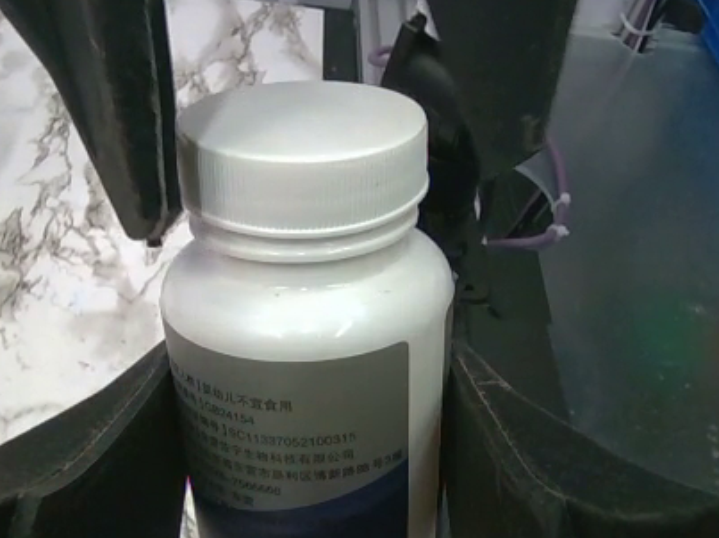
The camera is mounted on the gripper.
What is the direct line distance between pixel (439, 353) and pixel (156, 95), in centimeters? Roughly is fine.
6 cm.
What is the direct line distance between pixel (216, 123) and pixel (168, 405)?
A: 5 cm
B: 22 cm
C: 45 cm
D: 10 cm
A
What is the direct line distance between pixel (270, 161) and pixel (257, 47)?
A: 27 cm
B: 57 cm
B
Which is closest to the camera between pixel (257, 47) and pixel (439, 353)?
A: pixel (439, 353)
B: pixel (257, 47)
A
I'd like the distance from the camera to pixel (270, 161).
A: 1 cm
B: 5 cm
C: 9 cm
D: 3 cm
C
Which is the closer of the two, pixel (156, 95) or pixel (168, 405)?
A: pixel (168, 405)
B: pixel (156, 95)
B
How far does the camera sit from pixel (286, 212)?
A: 18 cm
B: 35 cm
C: 9 cm
D: 66 cm
C
